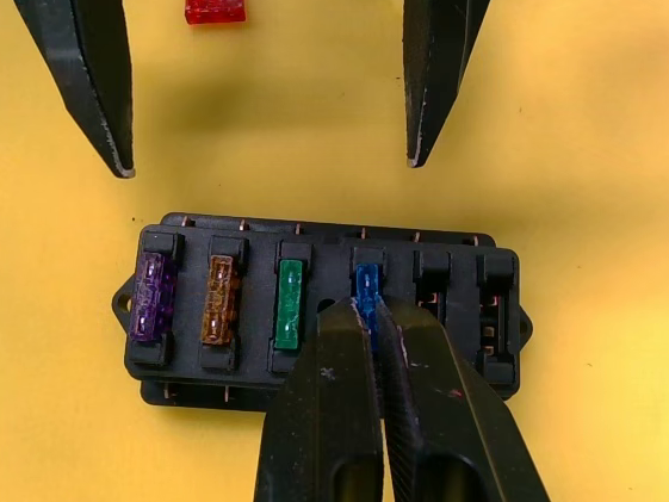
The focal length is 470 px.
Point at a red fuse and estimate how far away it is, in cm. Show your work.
Pixel: (215, 5)
Endpoints: (185, 6), (245, 6)
Apparent size = 245 − 185 = 60 px
Physical size ≈ 1.8 cm
Depth = focal length × physical size / apparent size = 470 × 1.8 / 60 = 14.1 cm
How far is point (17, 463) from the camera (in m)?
0.124
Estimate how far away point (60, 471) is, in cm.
12.5
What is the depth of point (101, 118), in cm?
10.5
